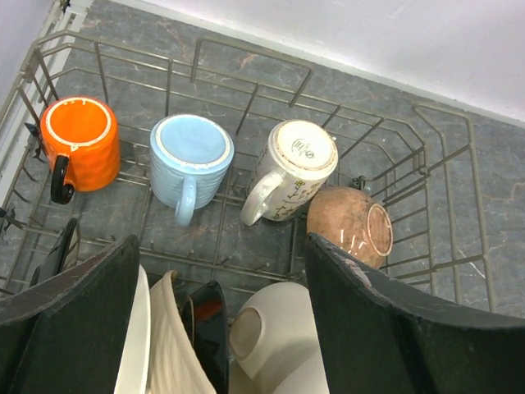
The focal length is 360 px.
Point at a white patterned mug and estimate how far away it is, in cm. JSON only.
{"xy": [298, 159], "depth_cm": 40.7}
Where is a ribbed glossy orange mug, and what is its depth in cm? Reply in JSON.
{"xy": [78, 119], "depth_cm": 40.7}
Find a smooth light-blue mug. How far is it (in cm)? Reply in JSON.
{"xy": [192, 147], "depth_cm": 42.5}
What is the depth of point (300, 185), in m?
0.41
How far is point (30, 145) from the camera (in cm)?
43.7
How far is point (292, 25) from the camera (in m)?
0.63
